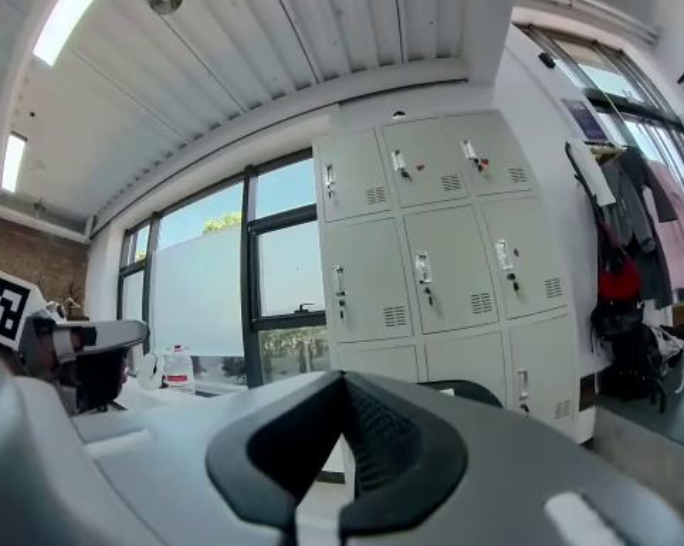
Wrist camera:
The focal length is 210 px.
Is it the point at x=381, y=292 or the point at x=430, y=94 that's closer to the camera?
When the point at x=381, y=292 and the point at x=430, y=94 are compared by distance to the camera, the closer is the point at x=381, y=292.
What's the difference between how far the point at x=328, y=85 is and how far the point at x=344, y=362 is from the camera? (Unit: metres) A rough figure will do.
The distance from the camera to the point at x=328, y=85 minus the distance to the point at x=344, y=362 comes out to 0.7 m.
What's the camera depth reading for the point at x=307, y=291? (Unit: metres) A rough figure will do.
The depth of the point at x=307, y=291 is 1.6 m.
